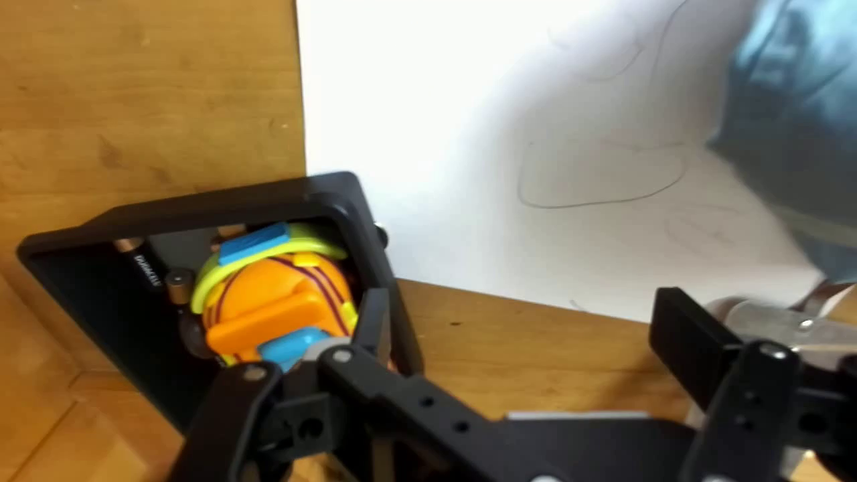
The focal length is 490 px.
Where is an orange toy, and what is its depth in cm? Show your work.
Location: (284, 295)
Edge pixels: (204, 324), (347, 286)
Span in the image = sqrt((347 - 204)^2 + (324 - 286)^2) = 148 px
True span: about 6.2 cm
Depth = focal length * true span / span in the image = 490 * 6.2 / 148 = 20.5 cm
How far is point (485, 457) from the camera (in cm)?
7.6
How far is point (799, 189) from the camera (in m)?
0.21
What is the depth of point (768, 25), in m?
0.17
